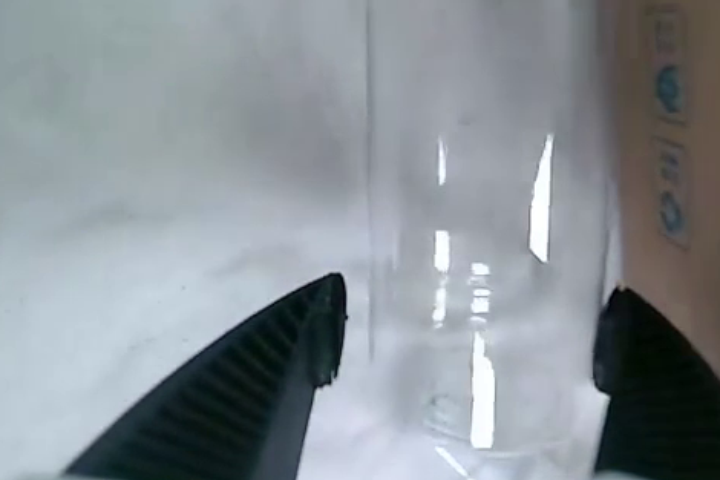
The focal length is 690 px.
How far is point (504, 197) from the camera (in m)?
0.159
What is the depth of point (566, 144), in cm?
15.8
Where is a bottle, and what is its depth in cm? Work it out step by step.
Pixel: (489, 149)
Edge pixels: (369, 134), (607, 134)
Size in pixels = 607 − 369 = 238 px
Physical size ≈ 5.4 cm
Distance = focal length × physical size ÷ size in pixels = 690 × 5.4 ÷ 238 = 15.7 cm
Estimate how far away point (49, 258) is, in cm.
14.3
